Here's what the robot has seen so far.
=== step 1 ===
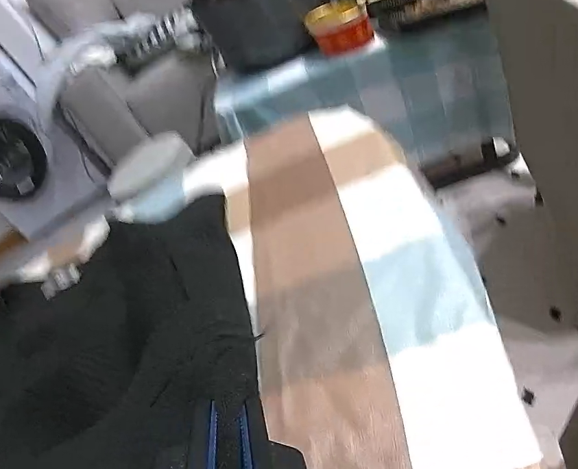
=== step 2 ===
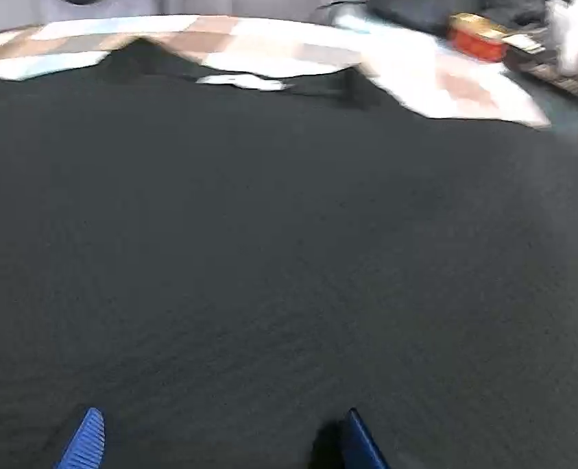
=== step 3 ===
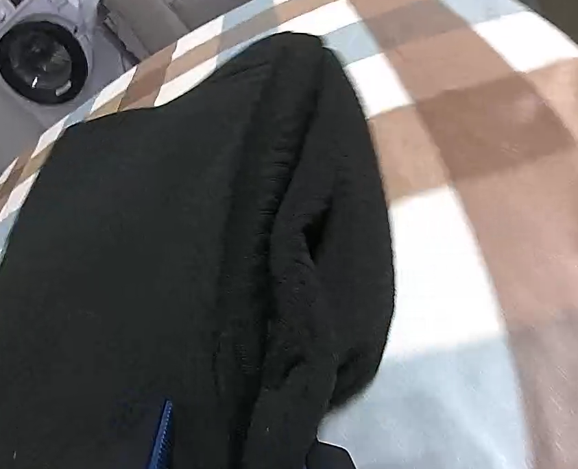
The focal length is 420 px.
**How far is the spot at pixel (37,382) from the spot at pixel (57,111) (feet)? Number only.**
6.9

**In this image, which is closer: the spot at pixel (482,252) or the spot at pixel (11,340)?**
spot at pixel (482,252)

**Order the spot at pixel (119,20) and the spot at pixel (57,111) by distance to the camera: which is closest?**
spot at pixel (119,20)

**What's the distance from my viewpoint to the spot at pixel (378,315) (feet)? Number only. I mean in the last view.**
0.5

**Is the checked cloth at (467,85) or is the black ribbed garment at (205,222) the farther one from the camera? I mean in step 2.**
checked cloth

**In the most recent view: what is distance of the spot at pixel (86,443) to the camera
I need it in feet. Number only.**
0.5

